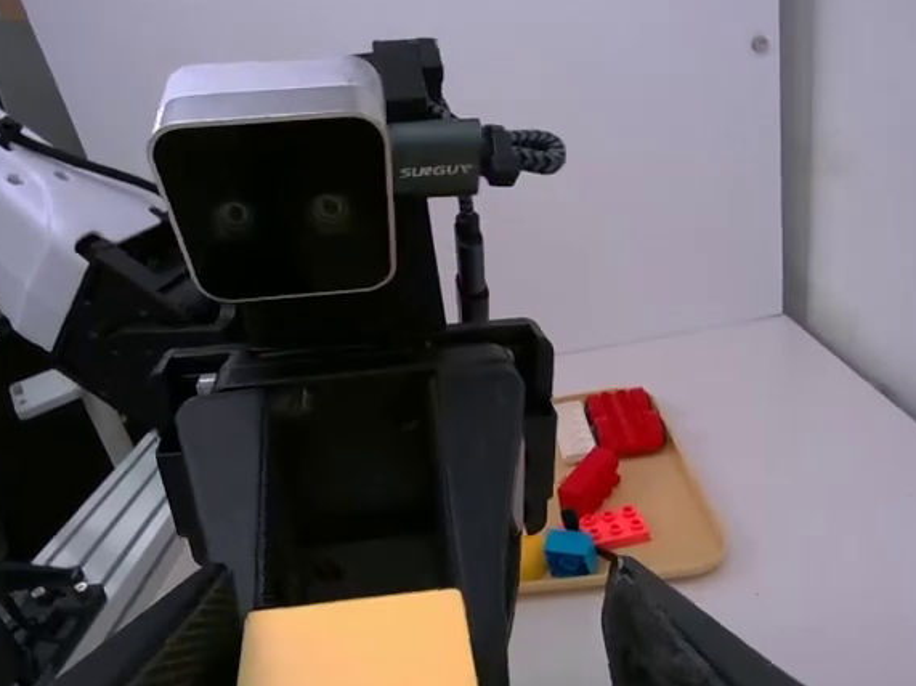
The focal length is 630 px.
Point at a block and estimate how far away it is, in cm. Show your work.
Location: (360, 669)
Edge pixels: (241, 664), (474, 664)
Size in the image = 474 - 241 = 233 px
Actual size: about 3.2 cm
Distance = focal length * actual size / size in the image = 630 * 3.2 / 233 = 8.7 cm
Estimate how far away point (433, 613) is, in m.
0.090
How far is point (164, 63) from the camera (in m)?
0.677
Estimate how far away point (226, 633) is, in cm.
9.0
